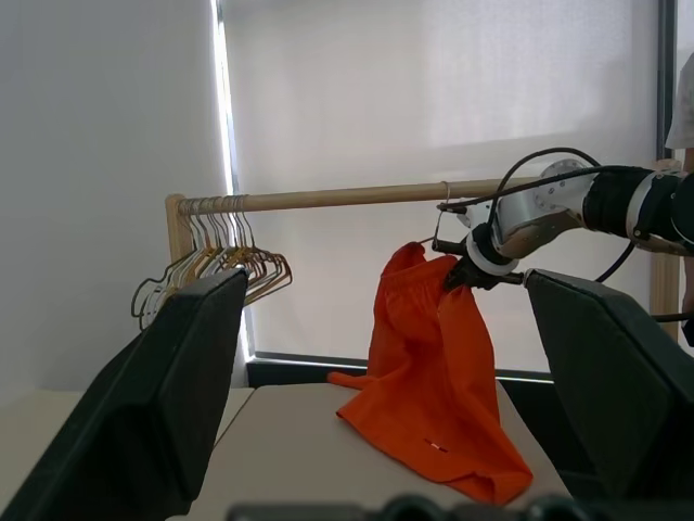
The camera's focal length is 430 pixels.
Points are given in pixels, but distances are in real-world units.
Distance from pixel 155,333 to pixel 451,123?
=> About 122.2 cm.
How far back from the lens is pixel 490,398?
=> About 50.7 cm.
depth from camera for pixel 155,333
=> About 7.0 cm.
